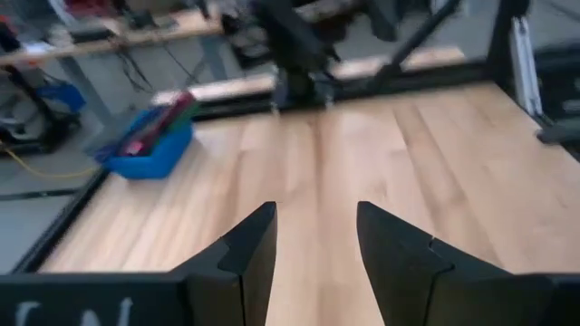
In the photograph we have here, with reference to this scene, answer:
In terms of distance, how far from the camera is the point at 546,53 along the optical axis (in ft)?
1.77

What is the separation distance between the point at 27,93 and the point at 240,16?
9.964ft

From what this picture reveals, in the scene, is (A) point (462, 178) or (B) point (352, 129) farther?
(B) point (352, 129)

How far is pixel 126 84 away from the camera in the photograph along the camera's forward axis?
3.31m

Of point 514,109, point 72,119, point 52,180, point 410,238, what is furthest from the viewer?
point 72,119

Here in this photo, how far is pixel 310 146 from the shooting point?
497mm

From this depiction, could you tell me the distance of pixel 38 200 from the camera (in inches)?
78.59

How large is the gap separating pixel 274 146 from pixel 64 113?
301.6 centimetres

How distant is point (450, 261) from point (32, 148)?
3307 millimetres

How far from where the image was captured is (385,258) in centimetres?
8.2

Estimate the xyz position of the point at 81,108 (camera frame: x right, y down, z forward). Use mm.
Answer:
(-2134, -580, 2936)

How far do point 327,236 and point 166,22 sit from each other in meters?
1.88

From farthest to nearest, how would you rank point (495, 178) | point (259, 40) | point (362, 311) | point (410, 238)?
1. point (495, 178)
2. point (362, 311)
3. point (259, 40)
4. point (410, 238)

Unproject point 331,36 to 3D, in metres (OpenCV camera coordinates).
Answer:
(0.035, -0.117, 0.265)

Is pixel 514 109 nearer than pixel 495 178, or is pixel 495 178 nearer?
pixel 495 178

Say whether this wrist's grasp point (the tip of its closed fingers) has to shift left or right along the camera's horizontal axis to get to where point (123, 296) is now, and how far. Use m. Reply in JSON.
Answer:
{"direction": "left", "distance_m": 0.031}

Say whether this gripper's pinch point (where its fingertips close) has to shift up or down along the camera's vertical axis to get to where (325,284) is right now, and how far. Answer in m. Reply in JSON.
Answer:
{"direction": "down", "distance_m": 0.108}

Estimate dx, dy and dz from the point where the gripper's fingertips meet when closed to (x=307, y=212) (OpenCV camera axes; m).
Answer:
(0.010, 0.043, 0.281)

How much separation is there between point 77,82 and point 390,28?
9.301 feet

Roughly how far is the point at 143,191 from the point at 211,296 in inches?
19.98

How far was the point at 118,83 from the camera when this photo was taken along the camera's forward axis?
3365 mm

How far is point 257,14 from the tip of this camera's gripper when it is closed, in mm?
189

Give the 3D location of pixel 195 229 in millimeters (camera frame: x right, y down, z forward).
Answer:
(-135, 89, 406)

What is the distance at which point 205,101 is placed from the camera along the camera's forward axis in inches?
26.14

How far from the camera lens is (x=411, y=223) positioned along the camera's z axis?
34.9 centimetres

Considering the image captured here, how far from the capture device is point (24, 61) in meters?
1.84

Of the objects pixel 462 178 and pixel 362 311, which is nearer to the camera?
pixel 362 311
